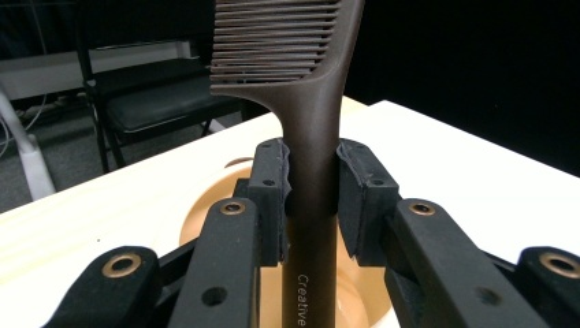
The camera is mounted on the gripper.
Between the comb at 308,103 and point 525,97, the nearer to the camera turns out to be the comb at 308,103.
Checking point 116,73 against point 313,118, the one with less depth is point 313,118.
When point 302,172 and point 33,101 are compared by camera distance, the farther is point 33,101.
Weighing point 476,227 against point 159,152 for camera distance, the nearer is point 476,227.
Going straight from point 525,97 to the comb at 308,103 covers 911 mm.
